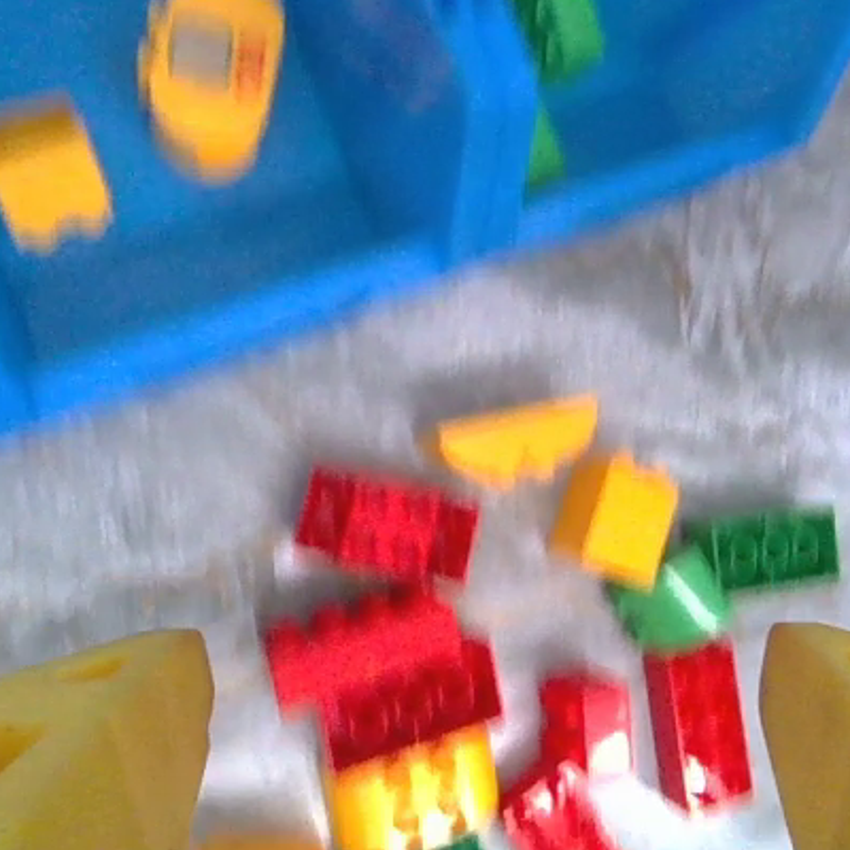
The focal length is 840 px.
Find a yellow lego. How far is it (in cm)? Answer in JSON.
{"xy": [615, 519], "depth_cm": 31.1}
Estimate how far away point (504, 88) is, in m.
0.224
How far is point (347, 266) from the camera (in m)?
0.263
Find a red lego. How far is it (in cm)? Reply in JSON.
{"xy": [689, 687], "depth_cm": 32.8}
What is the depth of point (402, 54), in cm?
24.6
